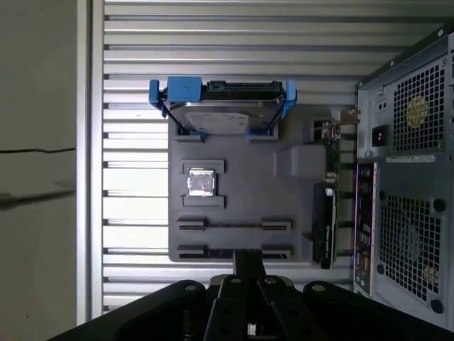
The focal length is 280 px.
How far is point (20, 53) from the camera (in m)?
1.183
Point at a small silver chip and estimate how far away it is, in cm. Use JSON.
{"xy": [201, 179], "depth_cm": 36.0}
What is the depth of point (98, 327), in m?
0.082
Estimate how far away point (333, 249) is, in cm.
30.2
